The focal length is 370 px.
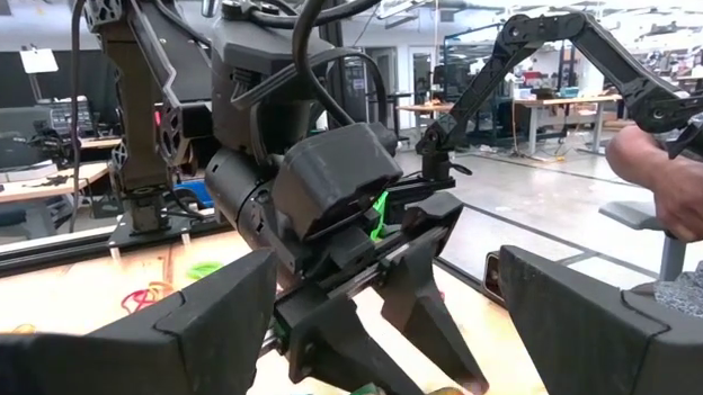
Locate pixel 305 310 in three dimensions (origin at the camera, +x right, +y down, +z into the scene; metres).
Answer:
(-0.021, 0.052, 0.166)

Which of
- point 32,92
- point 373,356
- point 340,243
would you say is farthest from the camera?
point 32,92

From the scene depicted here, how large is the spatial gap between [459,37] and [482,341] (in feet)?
18.177

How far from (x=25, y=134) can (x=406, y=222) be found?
2.698 m

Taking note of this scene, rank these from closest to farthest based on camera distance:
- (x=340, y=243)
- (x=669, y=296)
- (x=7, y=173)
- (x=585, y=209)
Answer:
(x=340, y=243) → (x=669, y=296) → (x=7, y=173) → (x=585, y=209)

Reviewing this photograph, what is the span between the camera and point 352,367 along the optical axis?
170 millimetres

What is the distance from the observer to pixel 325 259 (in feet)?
0.615

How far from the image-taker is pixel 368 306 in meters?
0.402

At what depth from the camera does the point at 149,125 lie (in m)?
0.530

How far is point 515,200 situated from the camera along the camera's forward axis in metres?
3.383

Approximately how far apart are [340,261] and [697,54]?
19.621 ft

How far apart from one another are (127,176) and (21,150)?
2126 millimetres

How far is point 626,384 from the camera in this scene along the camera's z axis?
61 millimetres

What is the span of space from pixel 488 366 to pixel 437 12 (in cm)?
551.6

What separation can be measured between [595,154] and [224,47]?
5.730 m

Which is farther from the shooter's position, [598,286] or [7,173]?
[7,173]

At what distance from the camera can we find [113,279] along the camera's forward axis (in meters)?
0.512

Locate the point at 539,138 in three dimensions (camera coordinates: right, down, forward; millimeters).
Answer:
(2754, -859, 5291)

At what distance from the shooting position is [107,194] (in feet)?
6.157

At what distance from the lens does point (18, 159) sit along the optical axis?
206.2cm

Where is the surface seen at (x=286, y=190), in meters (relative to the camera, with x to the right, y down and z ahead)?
(-0.031, -0.003, 0.174)

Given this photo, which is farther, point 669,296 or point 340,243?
point 669,296

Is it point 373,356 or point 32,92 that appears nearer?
point 373,356
